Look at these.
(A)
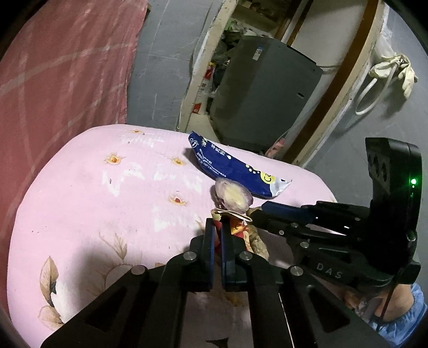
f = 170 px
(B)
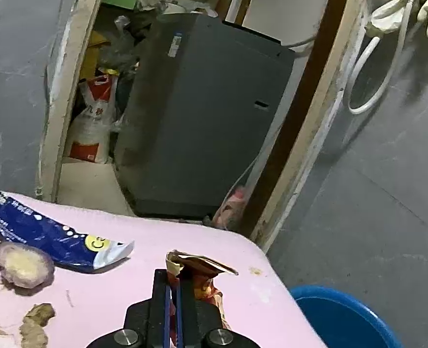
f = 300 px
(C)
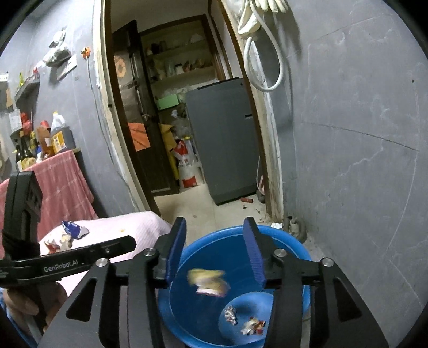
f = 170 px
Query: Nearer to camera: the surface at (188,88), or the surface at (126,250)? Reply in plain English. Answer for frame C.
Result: Between the surface at (188,88) and the surface at (126,250), the lens is nearest to the surface at (126,250).
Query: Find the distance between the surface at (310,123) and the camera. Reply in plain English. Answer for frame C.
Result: The surface at (310,123) appears at a camera distance of 53.8 cm.
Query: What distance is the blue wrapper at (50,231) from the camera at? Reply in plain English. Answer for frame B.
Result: The blue wrapper at (50,231) lies at roughly 21.9 cm from the camera.
